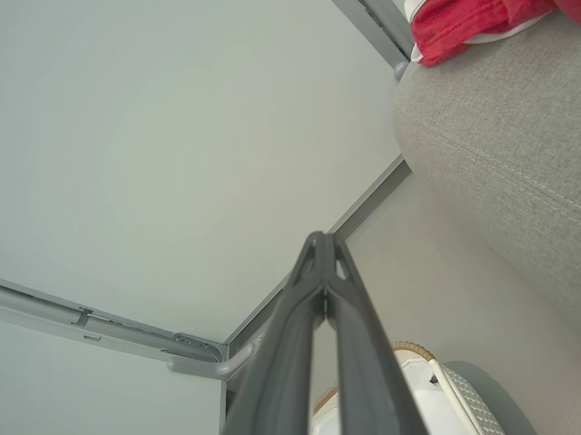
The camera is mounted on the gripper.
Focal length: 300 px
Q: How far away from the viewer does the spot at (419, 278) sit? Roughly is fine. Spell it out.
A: twenty-five inches
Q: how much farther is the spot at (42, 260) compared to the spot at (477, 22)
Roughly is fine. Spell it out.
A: twenty-two inches
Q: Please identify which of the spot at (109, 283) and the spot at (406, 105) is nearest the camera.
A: the spot at (406, 105)
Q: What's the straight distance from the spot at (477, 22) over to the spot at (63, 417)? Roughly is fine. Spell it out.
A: thirty-eight inches
